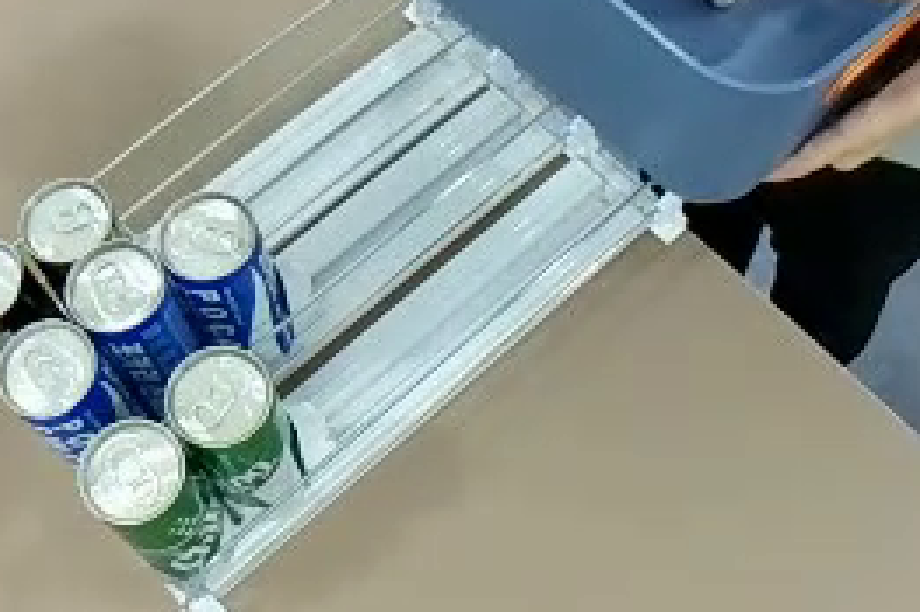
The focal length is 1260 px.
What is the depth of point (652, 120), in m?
0.546
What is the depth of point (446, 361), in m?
0.736
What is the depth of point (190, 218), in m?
0.630
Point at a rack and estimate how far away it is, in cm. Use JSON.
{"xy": [439, 204], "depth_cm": 77.9}
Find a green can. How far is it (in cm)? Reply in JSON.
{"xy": [141, 491], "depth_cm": 56.7}
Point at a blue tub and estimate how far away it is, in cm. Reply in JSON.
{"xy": [701, 96], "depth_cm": 50.1}
